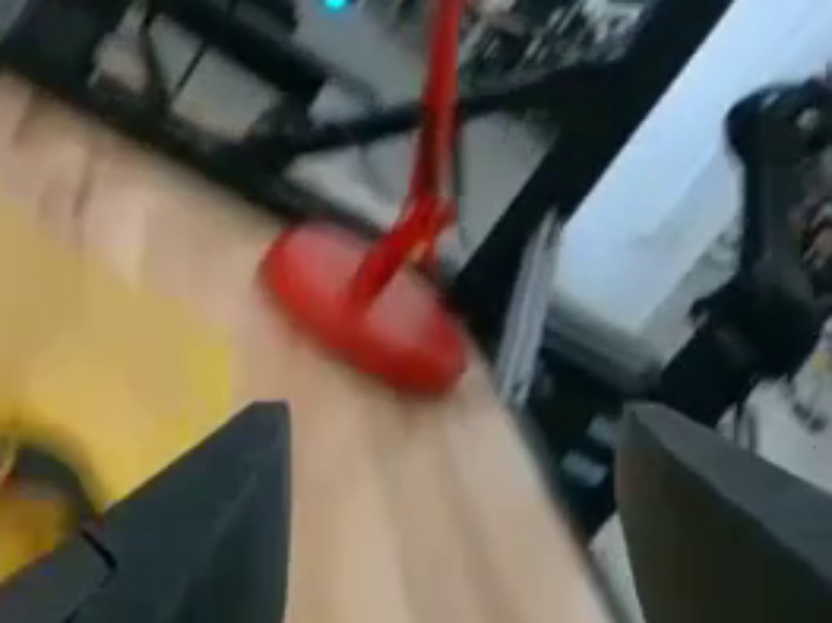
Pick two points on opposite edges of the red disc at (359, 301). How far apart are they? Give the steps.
Real size: about 14.1 cm
Endpoints: (275, 241), (461, 373)
Size in pixels = sqrt((461 - 275)^2 + (373 - 241)^2) = 228 px
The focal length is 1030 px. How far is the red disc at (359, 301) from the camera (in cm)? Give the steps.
Depth = focal length * real size / size in pixels = 1030 * 14.1 / 228 = 63.7 cm
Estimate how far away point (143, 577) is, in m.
0.068
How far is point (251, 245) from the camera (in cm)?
67.8
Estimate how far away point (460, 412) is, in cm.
64.2
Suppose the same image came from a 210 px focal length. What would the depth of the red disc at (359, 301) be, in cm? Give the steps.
Depth = focal length * real size / size in pixels = 210 * 14.1 / 228 = 13.0 cm
